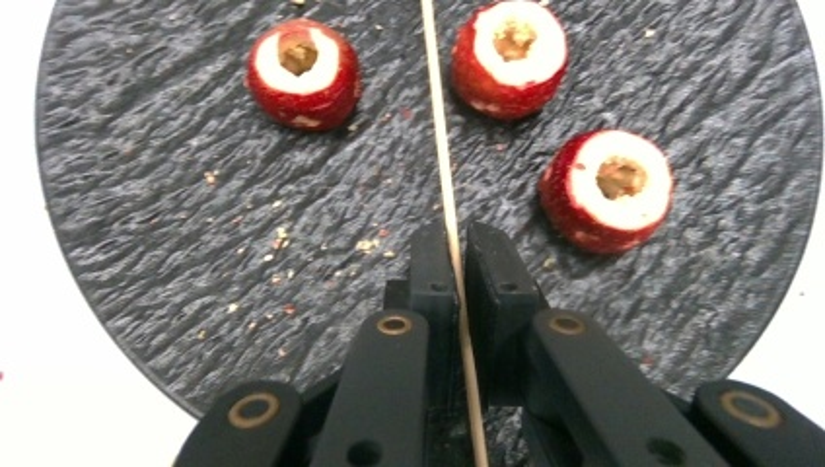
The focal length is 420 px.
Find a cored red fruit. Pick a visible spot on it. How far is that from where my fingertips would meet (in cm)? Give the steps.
Where the fingertips would meet: at (449, 261), depth ≈ 11.4 cm
Cored red fruit: at (302, 65), depth ≈ 11.0 cm
Forward = object depth - fingertip depth = 11.0 - 11.4 = -0.4 cm
Right of the fingertips ≈ -3.8 cm
Down from the fingertips ≈ -5.2 cm
Straight-line distance = sqrt(forward^2 + right^2 + down^2) = sqrt((-0.4)^2 + (-3.8)^2 + (-5.2)^2) = 6.5 cm
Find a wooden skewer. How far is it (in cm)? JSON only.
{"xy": [430, 39], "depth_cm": 12.6}
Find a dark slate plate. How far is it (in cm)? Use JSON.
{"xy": [695, 72], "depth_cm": 12.4}
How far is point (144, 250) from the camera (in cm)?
10.6
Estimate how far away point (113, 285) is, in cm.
10.1
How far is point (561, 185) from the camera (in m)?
0.103
